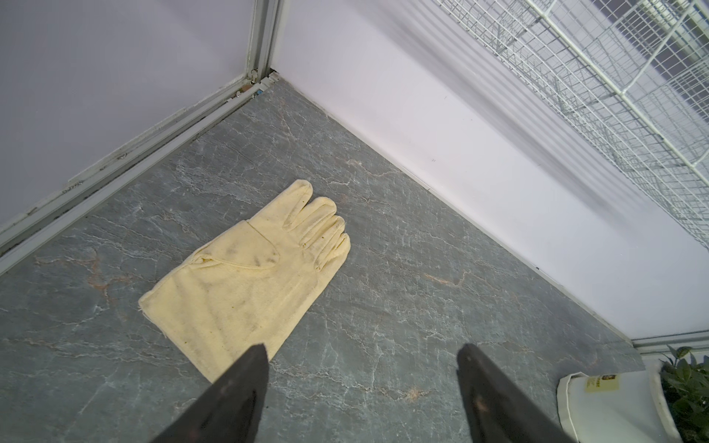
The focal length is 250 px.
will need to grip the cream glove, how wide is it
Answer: 135 millimeters
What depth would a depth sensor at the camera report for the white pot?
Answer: 375 millimeters
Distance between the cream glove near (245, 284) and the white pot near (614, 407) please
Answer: 560 millimeters
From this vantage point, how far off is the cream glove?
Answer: 288 millimeters
